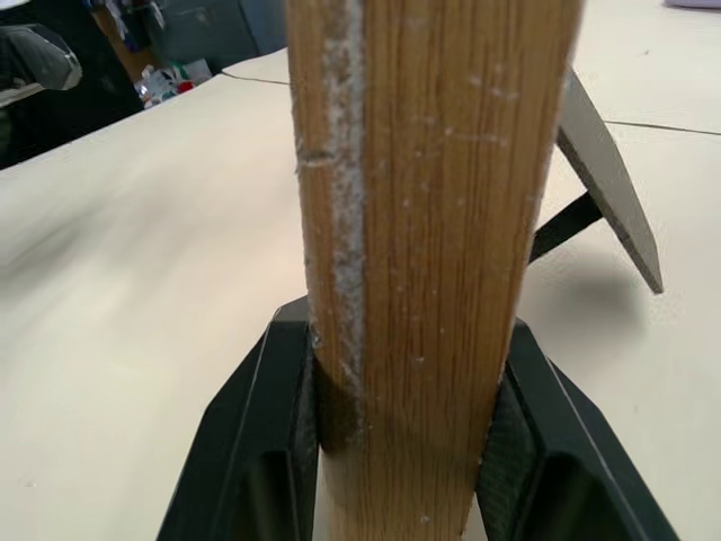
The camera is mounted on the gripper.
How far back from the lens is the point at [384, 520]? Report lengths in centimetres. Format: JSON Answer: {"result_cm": 7.9}
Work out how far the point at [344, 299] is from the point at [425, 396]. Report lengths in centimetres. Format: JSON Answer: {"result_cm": 1.9}
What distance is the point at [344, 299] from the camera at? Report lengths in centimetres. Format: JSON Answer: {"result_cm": 6.0}
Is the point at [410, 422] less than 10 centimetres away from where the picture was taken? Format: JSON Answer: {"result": true}
